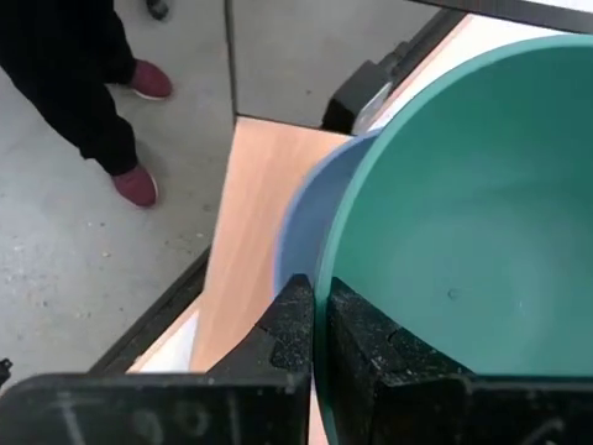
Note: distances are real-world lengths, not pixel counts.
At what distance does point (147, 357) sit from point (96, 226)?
93.9 centimetres

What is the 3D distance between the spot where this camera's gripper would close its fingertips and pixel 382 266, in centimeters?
3.8

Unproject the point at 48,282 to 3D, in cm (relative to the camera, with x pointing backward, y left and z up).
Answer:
(-106.4, 68.8, -16.6)

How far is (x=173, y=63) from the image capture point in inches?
48.38

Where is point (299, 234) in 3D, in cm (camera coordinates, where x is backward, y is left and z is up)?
(-17.5, -0.1, -0.5)

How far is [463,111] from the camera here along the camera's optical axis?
120 millimetres

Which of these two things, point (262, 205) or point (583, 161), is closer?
point (583, 161)

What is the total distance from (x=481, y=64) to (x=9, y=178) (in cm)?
134.0

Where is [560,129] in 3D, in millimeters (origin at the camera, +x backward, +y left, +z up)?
(-131, -84, 30)

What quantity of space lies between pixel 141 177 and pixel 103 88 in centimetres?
29.5

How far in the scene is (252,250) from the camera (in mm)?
267

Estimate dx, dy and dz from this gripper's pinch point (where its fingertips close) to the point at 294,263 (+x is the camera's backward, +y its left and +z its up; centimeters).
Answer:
(-6.5, 0.6, 0.1)

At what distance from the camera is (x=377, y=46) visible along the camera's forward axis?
132.1 centimetres

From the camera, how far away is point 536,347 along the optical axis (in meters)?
0.15

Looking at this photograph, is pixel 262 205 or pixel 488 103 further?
pixel 262 205

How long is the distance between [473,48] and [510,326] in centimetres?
31.8

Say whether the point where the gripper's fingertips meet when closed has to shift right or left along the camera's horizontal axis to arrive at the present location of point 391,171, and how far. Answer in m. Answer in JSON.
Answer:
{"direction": "right", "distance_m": 0.024}

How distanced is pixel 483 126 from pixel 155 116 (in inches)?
47.45

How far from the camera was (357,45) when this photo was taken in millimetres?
1313

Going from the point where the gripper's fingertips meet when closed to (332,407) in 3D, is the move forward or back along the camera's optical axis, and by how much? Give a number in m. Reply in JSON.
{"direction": "back", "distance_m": 0.024}

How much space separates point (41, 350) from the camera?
3.375 feet

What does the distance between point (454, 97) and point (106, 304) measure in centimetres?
113.9

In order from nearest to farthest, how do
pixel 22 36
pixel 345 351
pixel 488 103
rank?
pixel 345 351, pixel 488 103, pixel 22 36

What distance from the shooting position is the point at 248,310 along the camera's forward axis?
25.9 cm

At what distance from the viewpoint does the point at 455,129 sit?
0.409 feet

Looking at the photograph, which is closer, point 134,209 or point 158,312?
point 158,312

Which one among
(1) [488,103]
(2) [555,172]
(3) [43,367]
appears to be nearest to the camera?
(1) [488,103]
